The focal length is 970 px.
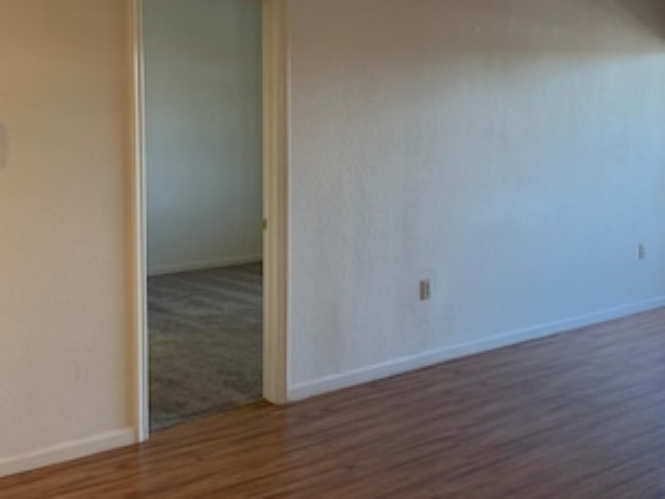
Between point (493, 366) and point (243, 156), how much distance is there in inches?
160

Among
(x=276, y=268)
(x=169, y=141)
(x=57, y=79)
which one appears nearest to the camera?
(x=57, y=79)

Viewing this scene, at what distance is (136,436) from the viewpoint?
14.7 ft

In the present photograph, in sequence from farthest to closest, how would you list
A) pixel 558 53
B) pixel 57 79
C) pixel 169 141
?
pixel 169 141, pixel 558 53, pixel 57 79

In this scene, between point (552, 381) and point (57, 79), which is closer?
point (57, 79)

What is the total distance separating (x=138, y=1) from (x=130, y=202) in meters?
0.88

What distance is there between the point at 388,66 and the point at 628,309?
2952mm

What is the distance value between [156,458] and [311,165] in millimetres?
1616

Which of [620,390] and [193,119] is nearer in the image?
[620,390]

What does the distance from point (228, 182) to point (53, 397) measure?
4.82m

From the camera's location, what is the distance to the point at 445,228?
222 inches

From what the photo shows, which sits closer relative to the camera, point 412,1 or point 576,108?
point 412,1

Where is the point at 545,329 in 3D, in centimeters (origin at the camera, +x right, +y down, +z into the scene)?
(142, 53, 638)

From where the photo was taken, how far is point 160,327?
6.64 meters

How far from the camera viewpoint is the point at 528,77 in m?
6.02

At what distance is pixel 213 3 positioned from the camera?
854cm

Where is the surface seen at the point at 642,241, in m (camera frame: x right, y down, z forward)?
(2.30, -0.06, 7.05)

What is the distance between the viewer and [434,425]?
467 cm

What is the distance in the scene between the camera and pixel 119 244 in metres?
4.38

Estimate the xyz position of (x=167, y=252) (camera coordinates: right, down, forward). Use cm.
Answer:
(-143, 2, 857)

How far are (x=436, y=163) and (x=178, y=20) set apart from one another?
12.2 feet

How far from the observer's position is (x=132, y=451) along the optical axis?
440 centimetres

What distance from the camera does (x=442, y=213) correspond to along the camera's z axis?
18.4ft
